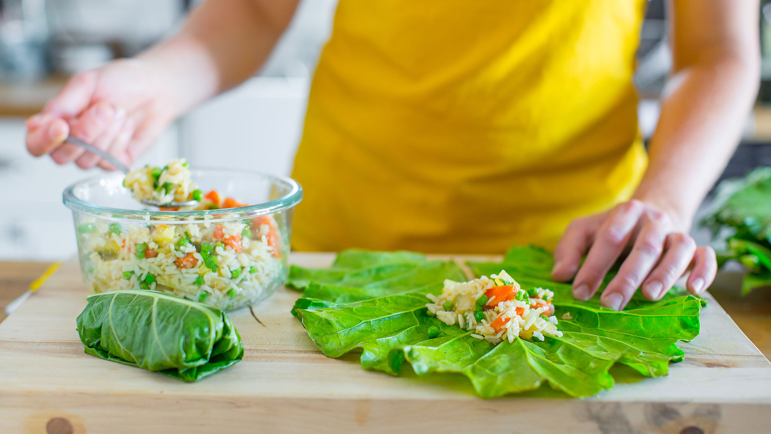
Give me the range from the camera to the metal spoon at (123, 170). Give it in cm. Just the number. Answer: 81.5
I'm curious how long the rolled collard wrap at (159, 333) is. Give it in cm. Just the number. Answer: 10.9
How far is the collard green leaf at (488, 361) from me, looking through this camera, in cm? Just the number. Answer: 62.1
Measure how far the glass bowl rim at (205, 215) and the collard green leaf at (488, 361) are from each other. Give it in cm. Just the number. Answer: 22.4
